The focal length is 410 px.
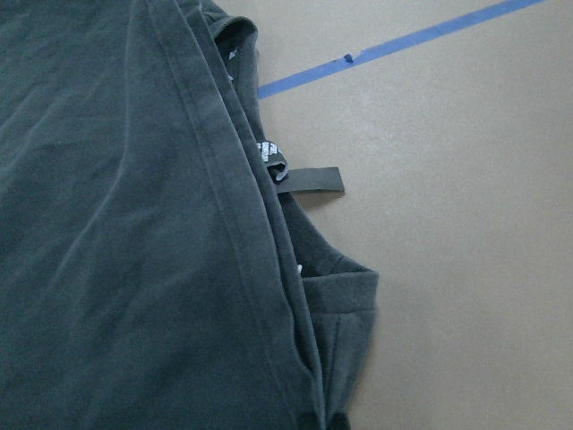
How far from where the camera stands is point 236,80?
0.25 m

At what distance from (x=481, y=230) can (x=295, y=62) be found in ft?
0.49

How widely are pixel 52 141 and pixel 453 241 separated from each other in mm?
232

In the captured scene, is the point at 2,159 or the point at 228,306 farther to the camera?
the point at 2,159

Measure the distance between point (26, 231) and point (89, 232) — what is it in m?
0.04

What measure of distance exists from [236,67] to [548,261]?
20.0cm

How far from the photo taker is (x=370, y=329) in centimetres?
17.6

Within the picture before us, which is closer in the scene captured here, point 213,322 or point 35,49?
point 213,322

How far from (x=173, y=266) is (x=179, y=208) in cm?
3.1

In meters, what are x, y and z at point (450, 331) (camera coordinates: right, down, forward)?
(0.068, 0.050, 0.174)

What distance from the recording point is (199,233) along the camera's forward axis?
0.20 m

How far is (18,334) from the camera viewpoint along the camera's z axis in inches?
7.73

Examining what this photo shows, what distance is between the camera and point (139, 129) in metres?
0.23

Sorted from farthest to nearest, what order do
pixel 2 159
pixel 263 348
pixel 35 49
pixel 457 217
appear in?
pixel 35 49
pixel 2 159
pixel 457 217
pixel 263 348

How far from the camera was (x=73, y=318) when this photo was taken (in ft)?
0.64

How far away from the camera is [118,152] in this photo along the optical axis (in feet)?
0.77

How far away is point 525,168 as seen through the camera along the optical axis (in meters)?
0.20

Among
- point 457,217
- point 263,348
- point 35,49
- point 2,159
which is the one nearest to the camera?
point 263,348

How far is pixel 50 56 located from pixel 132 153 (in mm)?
128

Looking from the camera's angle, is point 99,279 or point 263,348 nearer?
point 263,348

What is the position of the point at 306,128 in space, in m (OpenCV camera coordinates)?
(0.011, -0.048, 0.235)

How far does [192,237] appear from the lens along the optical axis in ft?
0.66

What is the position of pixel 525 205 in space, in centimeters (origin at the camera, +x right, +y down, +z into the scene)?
(11.0, -0.4, 19.2)
